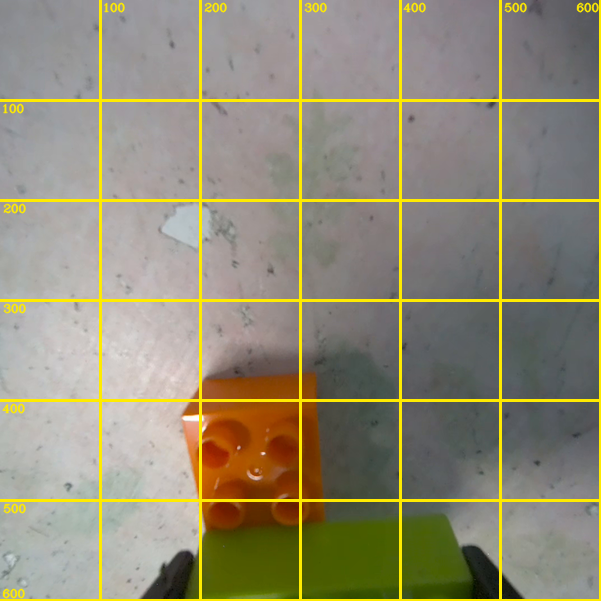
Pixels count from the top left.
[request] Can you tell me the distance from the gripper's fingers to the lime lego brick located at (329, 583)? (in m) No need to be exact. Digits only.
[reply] 0.02
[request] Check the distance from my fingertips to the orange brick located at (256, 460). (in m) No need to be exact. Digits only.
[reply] 0.03
